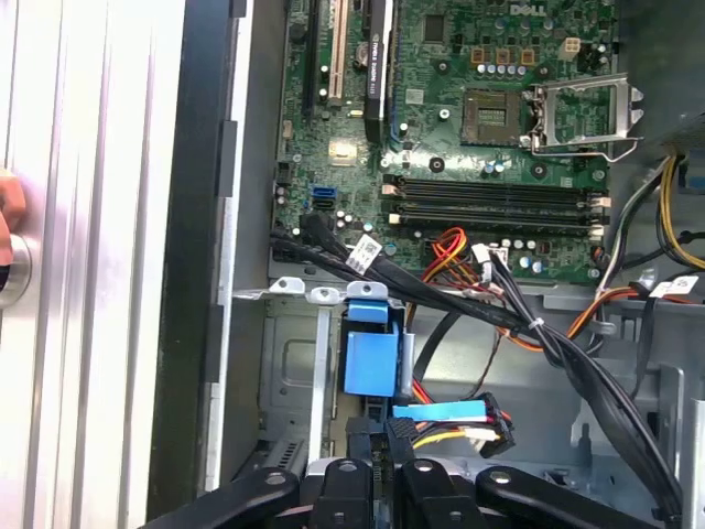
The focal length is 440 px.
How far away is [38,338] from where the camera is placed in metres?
0.36

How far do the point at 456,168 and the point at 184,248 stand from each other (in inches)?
8.68

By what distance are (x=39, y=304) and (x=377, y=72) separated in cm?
32.8

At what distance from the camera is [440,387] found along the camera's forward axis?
33.8 centimetres

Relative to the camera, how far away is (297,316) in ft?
1.12

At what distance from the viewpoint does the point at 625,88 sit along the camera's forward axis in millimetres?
296

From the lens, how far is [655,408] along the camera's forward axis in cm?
31.6

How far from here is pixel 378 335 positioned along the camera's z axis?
18.6 centimetres

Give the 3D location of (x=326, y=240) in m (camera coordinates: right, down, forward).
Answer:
(-0.014, -0.018, 0.270)

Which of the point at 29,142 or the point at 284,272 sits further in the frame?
the point at 29,142

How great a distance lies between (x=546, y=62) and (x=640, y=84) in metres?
0.07

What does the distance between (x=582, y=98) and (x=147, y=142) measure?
1.123ft

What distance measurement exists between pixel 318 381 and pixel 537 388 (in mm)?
218

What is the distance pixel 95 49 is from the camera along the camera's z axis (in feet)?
1.19

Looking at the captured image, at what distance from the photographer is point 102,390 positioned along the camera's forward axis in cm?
35.6

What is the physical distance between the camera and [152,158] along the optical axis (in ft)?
1.18

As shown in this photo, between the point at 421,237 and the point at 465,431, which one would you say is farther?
the point at 421,237

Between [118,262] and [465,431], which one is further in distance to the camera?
[118,262]

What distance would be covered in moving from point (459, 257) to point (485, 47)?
0.558 feet

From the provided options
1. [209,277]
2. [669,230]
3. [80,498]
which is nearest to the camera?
[209,277]

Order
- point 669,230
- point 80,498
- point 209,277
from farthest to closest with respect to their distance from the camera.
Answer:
point 80,498
point 669,230
point 209,277

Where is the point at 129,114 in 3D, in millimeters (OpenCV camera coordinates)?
(-183, -129, 359)

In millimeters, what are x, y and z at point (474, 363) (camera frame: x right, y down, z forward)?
(96, 72, 337)
